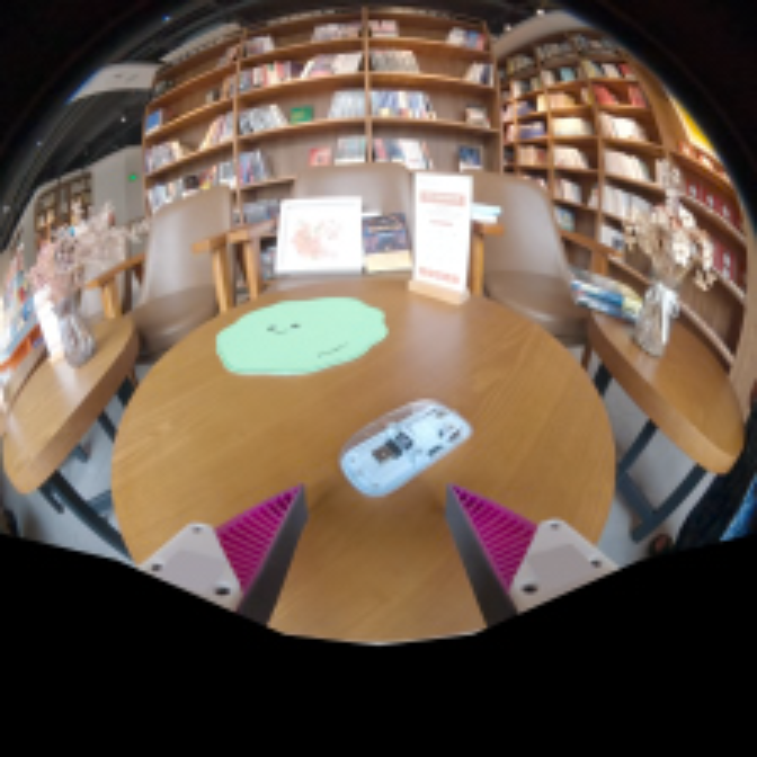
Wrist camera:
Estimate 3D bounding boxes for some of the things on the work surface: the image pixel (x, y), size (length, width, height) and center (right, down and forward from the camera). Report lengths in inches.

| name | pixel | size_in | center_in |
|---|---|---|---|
| transparent computer mouse | [407, 441] | [4.3, 2.4, 0.8] | [0.8, 2.0, 9.4] |

